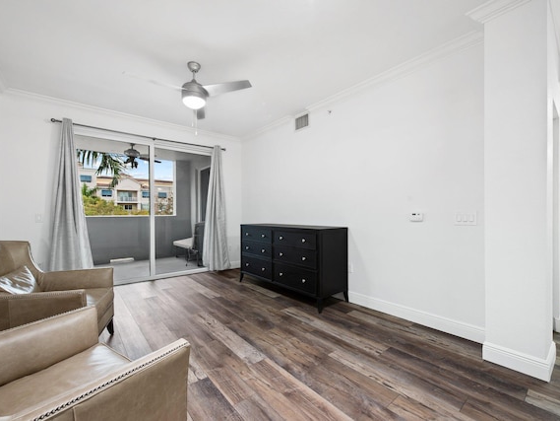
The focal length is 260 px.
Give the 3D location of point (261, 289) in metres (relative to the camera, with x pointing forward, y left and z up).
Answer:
(3.98, 0.29, -1.20)

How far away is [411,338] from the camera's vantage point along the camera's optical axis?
2.46 m

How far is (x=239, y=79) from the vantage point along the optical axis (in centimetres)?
309

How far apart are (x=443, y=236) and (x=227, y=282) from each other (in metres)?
3.15

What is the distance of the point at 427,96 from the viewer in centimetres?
274

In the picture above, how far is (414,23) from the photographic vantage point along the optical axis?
225 centimetres

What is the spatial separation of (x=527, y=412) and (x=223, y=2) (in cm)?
336

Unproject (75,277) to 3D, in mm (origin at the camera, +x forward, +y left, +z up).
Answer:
(2339, 1877, -612)

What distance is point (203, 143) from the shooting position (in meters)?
5.07

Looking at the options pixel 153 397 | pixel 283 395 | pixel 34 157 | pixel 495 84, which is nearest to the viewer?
pixel 153 397

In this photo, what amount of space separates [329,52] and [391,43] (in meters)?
0.57

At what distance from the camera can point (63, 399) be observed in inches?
26.5

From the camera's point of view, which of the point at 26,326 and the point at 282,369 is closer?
the point at 26,326

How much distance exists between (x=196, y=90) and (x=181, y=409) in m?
2.61

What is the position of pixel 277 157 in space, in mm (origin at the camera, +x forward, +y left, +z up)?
(4672, 61, 947)

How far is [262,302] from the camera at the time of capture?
135 inches

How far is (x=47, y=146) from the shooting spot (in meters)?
3.57

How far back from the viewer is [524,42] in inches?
77.0

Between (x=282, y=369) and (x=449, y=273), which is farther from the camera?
(x=449, y=273)

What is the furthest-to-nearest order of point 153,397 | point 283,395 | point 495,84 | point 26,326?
1. point 495,84
2. point 283,395
3. point 26,326
4. point 153,397

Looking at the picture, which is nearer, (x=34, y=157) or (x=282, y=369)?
(x=282, y=369)

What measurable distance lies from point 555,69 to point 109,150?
17.8ft

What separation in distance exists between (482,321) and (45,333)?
3155mm
